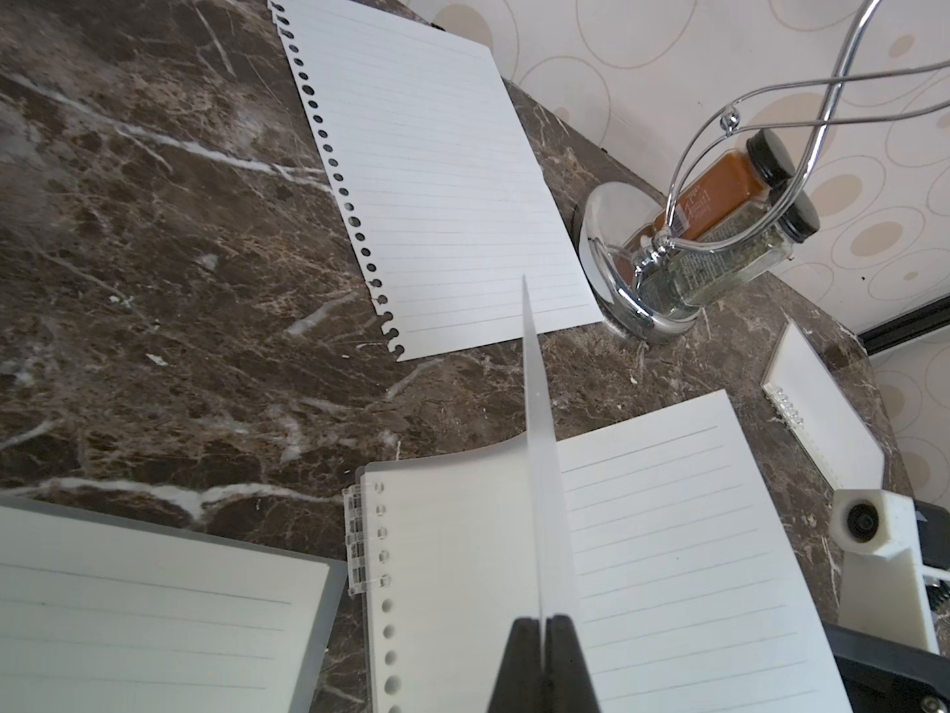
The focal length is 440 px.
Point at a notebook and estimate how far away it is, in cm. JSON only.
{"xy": [663, 558], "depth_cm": 22.6}
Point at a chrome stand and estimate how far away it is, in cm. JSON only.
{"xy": [619, 208], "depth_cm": 38.3}
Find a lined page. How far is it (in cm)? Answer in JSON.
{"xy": [432, 167], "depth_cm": 30.1}
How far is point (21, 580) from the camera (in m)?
0.136
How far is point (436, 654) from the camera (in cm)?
19.3
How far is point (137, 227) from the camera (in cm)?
19.0
